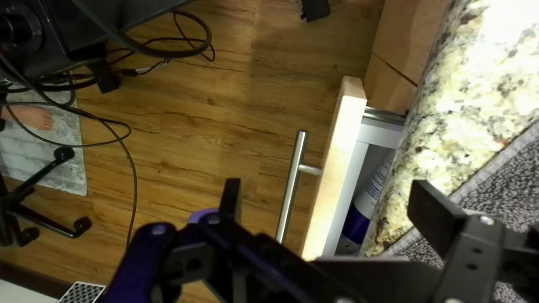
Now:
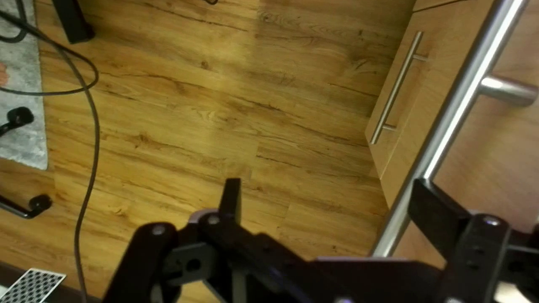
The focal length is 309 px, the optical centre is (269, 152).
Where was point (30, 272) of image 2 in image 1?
[76, 284]
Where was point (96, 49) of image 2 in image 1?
[122, 94]
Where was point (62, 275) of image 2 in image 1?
[103, 286]
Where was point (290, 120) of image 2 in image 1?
[285, 142]
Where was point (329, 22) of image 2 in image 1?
[308, 60]
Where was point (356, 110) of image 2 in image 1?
hidden
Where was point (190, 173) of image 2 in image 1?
[205, 191]
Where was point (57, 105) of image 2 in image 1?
[92, 141]
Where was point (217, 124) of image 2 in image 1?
[224, 149]
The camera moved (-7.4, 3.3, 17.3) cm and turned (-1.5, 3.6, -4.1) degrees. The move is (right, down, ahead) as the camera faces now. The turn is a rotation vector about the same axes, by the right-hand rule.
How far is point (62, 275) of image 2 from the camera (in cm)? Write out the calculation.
Match in image 1: (103, 286)
Lens distortion: small
Without the rotation = (103, 286) rotated by (1.5, -3.6, 4.1) degrees = (70, 268)
Shift in x = 70 − 62 = 8 px, too small to triangulate
Estimated depth ≈ 140.0 cm
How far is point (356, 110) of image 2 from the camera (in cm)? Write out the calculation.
Match in image 1: hidden, so can't triangulate
Estimated depth ≈ 90.3 cm
